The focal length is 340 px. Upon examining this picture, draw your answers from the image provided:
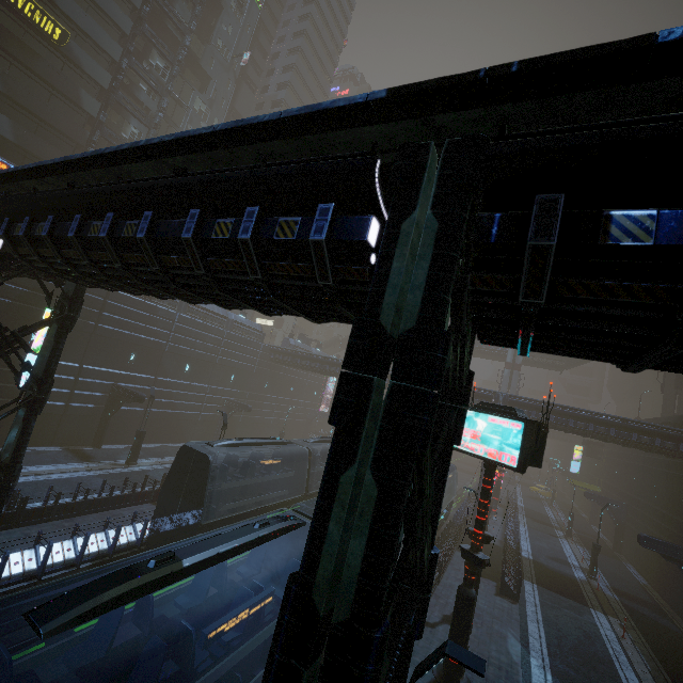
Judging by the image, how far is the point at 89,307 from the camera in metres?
24.8

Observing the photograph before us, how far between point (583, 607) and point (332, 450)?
26.3 metres

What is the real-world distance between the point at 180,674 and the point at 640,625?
87.4 feet

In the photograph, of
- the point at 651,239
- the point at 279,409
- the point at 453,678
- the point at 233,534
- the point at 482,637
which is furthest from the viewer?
the point at 279,409

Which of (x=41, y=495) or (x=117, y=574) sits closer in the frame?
(x=117, y=574)

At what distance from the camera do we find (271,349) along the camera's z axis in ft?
139

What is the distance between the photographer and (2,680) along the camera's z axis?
467 cm

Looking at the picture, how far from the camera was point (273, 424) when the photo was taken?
4606 cm

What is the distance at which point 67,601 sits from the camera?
4797mm

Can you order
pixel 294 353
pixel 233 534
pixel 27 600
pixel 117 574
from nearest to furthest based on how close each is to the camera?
pixel 117 574
pixel 233 534
pixel 27 600
pixel 294 353

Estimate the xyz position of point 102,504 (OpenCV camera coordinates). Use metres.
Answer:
(-11.99, 8.18, 17.17)

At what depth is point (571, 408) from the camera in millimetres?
28281

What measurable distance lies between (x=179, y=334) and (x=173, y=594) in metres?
27.1

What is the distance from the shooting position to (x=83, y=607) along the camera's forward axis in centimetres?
477

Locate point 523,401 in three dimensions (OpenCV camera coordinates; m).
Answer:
(15.52, 5.14, 29.12)

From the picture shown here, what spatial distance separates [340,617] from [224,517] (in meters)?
13.7

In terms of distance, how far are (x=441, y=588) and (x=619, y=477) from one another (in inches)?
1354

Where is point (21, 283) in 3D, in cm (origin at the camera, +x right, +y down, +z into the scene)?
(-1986, -361, 2122)

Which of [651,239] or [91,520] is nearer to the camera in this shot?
[651,239]

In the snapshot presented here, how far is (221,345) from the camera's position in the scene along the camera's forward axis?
118 ft

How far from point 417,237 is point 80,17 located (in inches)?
1699

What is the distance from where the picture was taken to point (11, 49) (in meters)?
25.9

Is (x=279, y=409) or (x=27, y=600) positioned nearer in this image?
(x=27, y=600)
